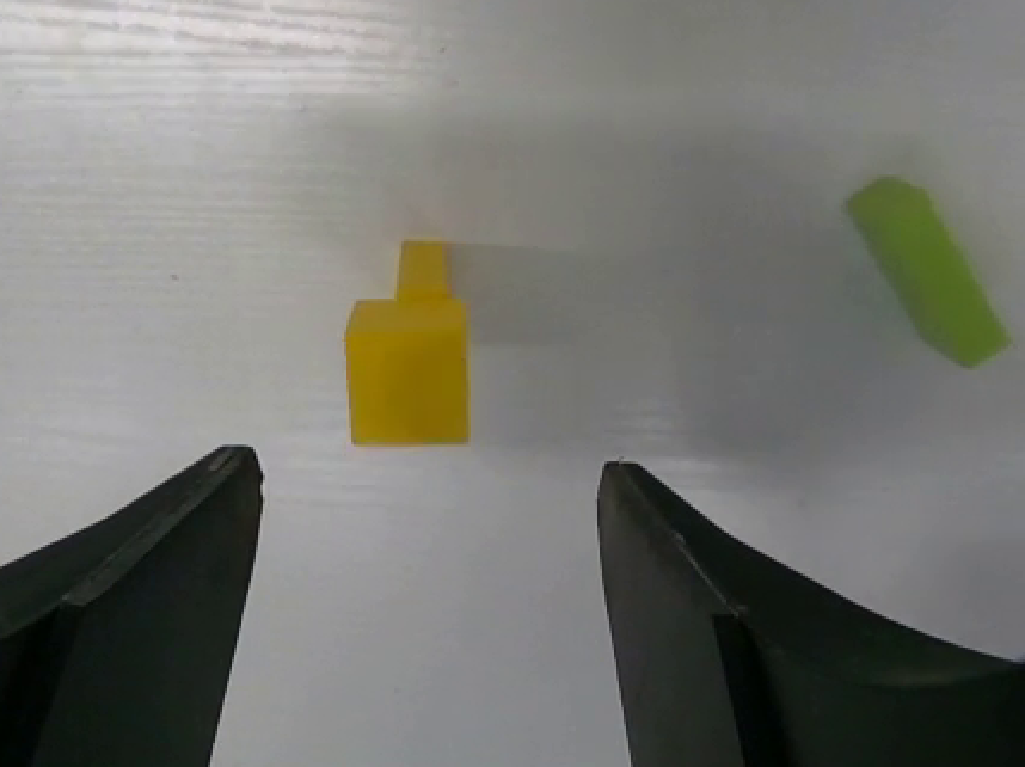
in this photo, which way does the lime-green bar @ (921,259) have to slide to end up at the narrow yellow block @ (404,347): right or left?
left
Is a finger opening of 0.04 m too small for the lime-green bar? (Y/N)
N
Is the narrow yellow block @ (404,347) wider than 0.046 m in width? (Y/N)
N
